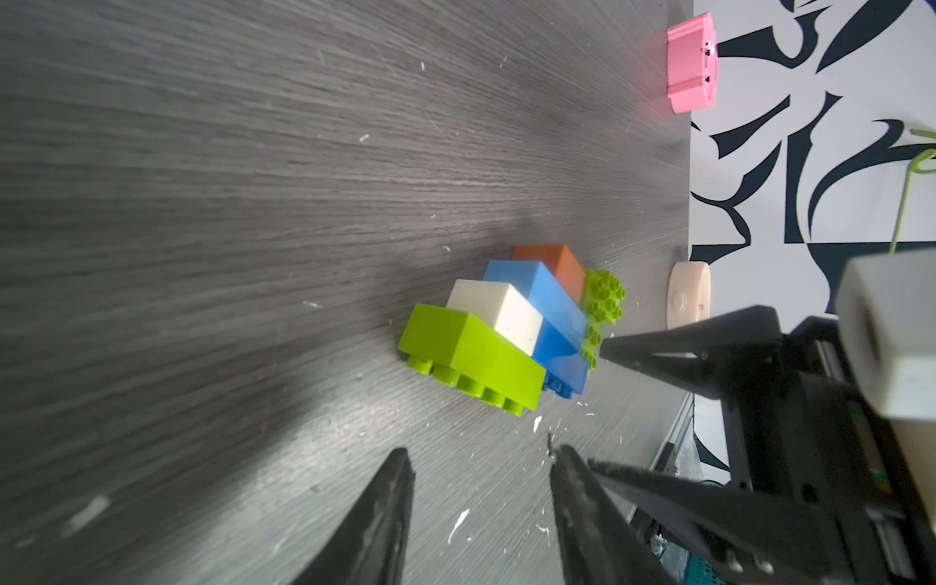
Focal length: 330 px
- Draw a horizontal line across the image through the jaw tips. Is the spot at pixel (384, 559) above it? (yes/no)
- no
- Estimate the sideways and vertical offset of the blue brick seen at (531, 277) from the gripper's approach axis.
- right: 2.3 centimetres, then up: 2.7 centimetres
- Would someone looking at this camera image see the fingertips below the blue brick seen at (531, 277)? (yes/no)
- yes
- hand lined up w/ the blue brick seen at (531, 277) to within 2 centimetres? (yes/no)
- no
